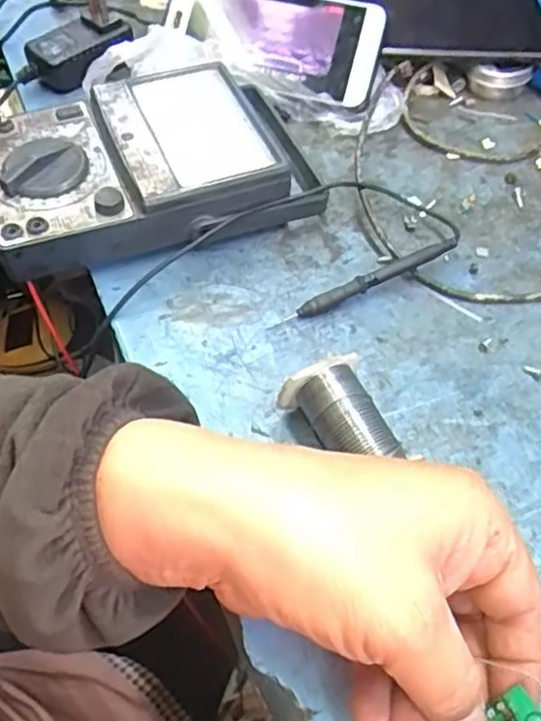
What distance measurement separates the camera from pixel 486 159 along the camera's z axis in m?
0.465

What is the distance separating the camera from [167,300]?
391mm

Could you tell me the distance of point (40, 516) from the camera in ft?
0.743

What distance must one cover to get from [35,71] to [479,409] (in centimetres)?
38.7

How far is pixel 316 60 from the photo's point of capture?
0.482m

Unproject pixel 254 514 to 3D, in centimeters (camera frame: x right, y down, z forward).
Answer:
(-0.5, 4.8, 22.1)

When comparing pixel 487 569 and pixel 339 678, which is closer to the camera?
pixel 487 569

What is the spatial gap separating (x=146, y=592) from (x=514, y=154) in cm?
36.7

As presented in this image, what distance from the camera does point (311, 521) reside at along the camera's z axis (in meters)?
0.220

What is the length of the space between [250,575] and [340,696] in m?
0.088

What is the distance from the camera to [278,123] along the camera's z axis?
48.6cm

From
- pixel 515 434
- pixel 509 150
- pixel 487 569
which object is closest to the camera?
pixel 487 569

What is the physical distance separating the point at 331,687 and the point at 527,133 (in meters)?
0.387

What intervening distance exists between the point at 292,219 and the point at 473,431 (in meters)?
0.167

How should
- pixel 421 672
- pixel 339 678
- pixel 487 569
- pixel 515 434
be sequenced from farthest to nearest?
pixel 515 434 > pixel 339 678 > pixel 487 569 > pixel 421 672

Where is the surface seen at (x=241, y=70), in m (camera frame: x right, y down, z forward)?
(-0.020, -0.199, 0.475)

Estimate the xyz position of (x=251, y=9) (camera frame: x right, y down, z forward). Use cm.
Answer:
(-1.3, -24.9, 49.0)

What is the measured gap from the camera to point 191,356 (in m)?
0.370

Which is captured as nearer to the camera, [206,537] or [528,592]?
[206,537]

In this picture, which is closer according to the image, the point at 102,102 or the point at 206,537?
the point at 206,537

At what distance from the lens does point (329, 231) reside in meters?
0.428

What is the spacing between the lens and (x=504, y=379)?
1.195ft

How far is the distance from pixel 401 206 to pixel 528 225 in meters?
0.079
